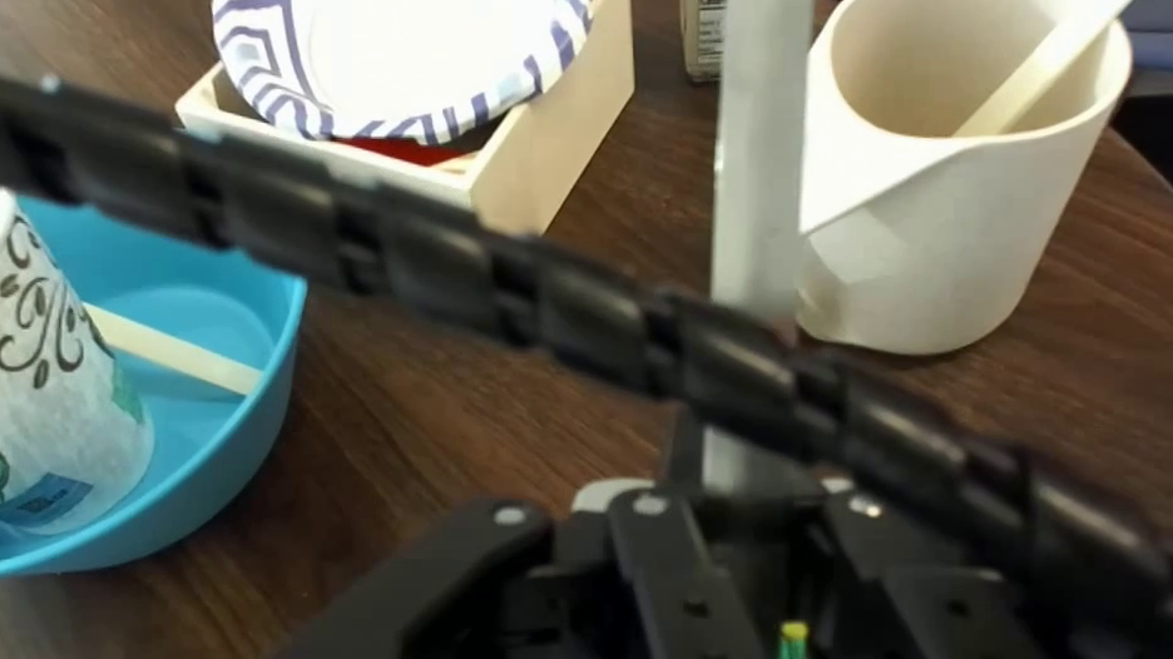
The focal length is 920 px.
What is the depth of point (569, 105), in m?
0.363
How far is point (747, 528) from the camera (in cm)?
13.9
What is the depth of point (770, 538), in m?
0.139
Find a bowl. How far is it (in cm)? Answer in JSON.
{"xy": [401, 21], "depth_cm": 39.1}
